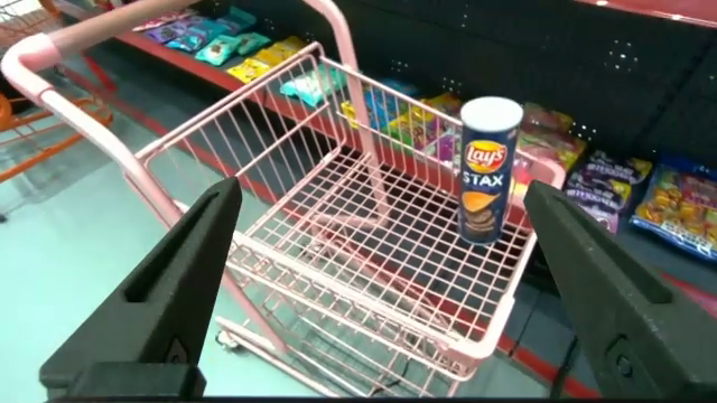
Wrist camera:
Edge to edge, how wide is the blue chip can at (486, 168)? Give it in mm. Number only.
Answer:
64
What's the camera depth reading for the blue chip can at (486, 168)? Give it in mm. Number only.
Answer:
444
